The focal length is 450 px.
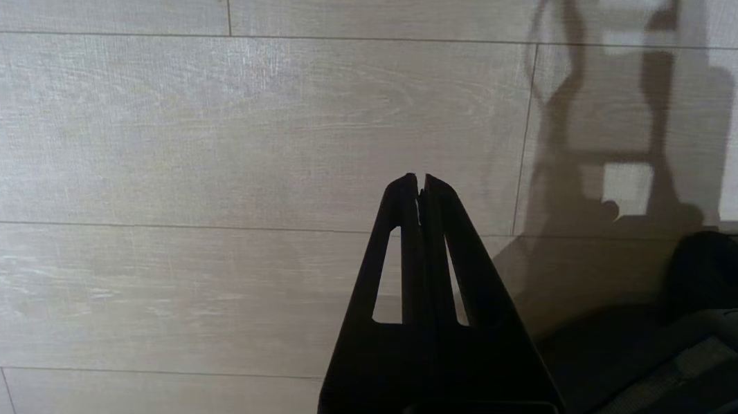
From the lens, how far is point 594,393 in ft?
1.079

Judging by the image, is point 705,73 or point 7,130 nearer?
point 705,73

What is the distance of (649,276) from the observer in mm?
489

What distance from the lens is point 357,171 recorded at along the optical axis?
461 mm

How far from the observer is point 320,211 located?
0.477m

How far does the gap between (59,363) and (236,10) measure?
0.480 m

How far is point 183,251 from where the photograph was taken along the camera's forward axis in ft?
1.644

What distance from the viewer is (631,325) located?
48.2 cm

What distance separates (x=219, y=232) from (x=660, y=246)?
1.566 ft

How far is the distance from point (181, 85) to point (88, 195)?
0.537 ft

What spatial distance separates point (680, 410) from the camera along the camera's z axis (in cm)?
27.1

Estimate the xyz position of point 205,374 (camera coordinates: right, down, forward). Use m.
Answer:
(-0.202, 0.207, 0.557)

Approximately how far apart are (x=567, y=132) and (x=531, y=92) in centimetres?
5.6

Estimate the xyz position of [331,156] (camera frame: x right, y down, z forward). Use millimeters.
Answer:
(-37, -52, 457)

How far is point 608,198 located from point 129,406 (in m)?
0.628

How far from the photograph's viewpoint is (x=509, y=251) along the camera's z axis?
486 mm

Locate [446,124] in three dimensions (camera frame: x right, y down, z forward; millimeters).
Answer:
(76, -82, 441)

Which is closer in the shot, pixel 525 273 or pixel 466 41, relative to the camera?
pixel 466 41

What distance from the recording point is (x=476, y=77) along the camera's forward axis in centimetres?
42.5

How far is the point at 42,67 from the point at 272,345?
1.230 ft
